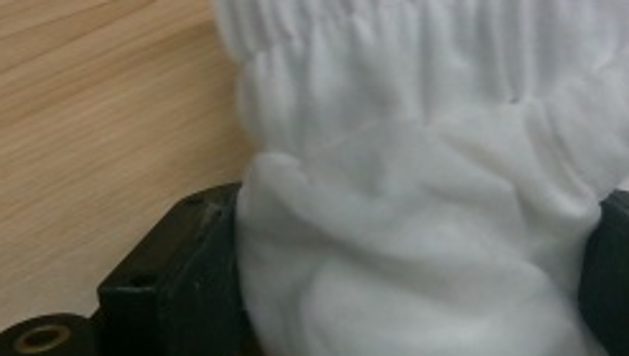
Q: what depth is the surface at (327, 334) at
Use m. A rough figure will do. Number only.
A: 0.08
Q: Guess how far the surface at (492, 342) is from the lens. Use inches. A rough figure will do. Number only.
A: 3
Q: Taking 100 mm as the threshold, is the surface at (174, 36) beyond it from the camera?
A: yes
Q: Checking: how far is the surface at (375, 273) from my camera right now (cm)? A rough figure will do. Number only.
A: 8
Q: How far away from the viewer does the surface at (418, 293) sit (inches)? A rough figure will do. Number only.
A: 3
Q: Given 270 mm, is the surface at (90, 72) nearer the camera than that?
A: yes
